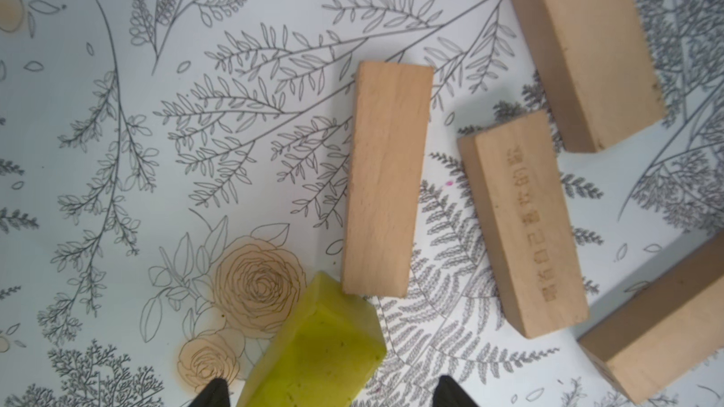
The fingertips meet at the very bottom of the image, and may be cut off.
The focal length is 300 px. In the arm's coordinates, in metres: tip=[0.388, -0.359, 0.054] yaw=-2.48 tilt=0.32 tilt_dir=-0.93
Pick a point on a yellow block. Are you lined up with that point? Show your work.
Yellow block: at (320, 361)
Where the gripper would land: (327, 375)
Gap right in the image ≈ -0.002 m
Gap up in the image ≈ 0.005 m
Image right, in the arm's axes = (cos(yaw), sin(yaw)) = (cos(-2.48), sin(-2.48)) = (-0.789, -0.614)
Image up, in the arm's axes = (-sin(yaw), cos(yaw)) = (0.614, -0.789)
Move = gap right × image right + gap up × image up = -0.002 × (-0.789, -0.614) + 0.005 × (0.614, -0.789) = (0.005, -0.003) m
Goal = tip + move = (0.388, -0.359) + (0.005, -0.003) = (0.393, -0.362) m
Distance to move = √(0.005² + (-0.003)²) = 0.006 m
Lined up (within 0.02 m)? 0.006 < 0.02, so yes
